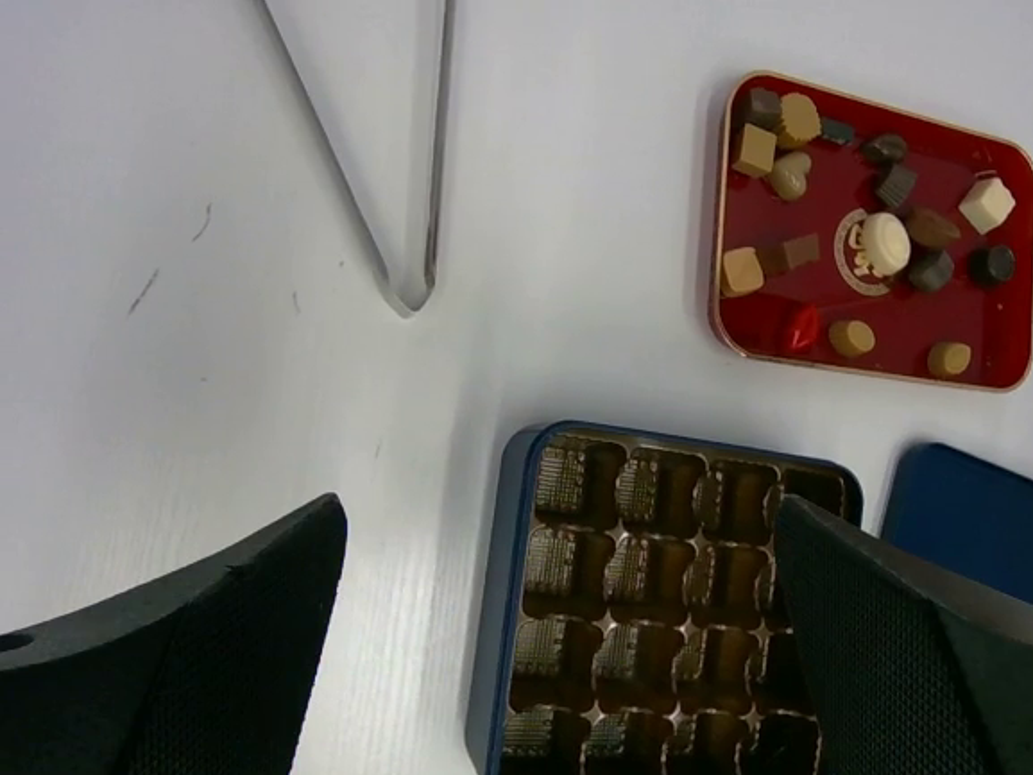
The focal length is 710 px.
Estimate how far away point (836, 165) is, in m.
0.439
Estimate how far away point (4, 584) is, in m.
0.298
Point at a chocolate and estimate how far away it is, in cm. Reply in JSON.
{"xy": [883, 240], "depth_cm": 43.2}
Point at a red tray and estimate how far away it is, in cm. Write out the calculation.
Location: (1001, 330)
Opposite edges: (859, 371), (894, 110)
Apparent size = √((894 − 859)² + (371 − 110)²) = 263 px
Real size ≈ 16.5 cm
Distance from the camera = focal length × real size ÷ apparent size = 710 × 16.5 ÷ 263 = 44.5 cm
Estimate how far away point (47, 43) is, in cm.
30.8
